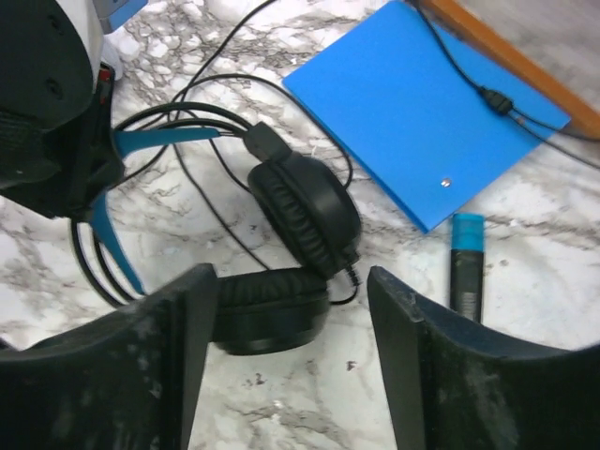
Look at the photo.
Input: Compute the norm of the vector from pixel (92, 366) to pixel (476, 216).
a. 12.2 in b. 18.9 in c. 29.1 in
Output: a
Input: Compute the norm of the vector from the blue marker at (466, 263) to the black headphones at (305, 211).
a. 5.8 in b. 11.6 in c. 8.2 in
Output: a
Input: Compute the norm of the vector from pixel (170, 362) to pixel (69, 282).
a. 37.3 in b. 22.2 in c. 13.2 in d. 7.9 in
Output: c
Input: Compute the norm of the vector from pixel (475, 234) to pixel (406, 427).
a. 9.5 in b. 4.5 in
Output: a
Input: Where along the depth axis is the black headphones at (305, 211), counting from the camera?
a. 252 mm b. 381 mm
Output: a
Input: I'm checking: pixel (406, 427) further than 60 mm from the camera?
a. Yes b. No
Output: a
